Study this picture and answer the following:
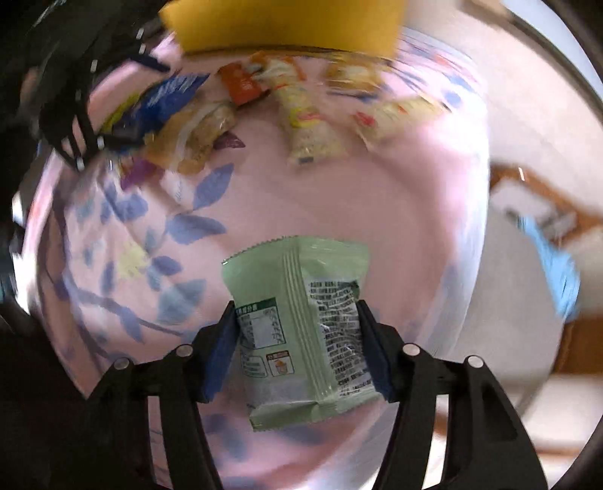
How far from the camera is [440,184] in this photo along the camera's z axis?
140 mm

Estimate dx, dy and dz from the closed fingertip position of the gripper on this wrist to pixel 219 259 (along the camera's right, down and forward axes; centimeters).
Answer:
(-5.1, -2.8, 1.1)

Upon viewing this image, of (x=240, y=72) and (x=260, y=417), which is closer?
(x=260, y=417)

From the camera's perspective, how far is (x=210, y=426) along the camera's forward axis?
10.6 centimetres

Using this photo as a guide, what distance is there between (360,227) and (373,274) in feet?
0.098

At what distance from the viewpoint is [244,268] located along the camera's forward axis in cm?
10.0

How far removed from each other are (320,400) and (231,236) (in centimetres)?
10.8

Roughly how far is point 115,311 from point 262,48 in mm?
325

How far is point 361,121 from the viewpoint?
0.135 m

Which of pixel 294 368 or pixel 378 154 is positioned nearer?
pixel 294 368

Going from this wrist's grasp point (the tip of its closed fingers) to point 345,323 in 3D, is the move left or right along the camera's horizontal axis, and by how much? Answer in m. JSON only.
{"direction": "right", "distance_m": 0.019}

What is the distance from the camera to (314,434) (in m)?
0.101

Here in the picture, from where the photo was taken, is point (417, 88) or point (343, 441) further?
point (417, 88)

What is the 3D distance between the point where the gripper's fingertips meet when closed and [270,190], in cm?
8.0

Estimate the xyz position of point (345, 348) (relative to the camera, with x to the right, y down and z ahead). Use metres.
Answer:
(0.020, 0.042, 0.090)

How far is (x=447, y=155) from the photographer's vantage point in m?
0.147

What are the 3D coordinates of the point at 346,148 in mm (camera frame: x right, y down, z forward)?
(35, -73, 158)

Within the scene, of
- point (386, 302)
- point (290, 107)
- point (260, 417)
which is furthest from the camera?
point (290, 107)

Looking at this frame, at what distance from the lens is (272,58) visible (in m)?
0.180

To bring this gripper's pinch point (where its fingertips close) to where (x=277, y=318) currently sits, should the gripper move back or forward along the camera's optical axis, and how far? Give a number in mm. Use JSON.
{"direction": "back", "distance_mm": 39}

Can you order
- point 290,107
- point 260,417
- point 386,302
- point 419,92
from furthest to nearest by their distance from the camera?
1. point 419,92
2. point 290,107
3. point 386,302
4. point 260,417

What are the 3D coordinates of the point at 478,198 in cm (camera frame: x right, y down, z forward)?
(13.5, -3.7, 13.3)

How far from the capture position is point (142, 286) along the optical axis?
14.0 centimetres

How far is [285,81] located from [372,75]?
0.268 feet

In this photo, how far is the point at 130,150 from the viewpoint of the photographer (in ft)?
0.558

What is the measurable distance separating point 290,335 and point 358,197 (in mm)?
97

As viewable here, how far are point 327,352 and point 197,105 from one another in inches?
8.20
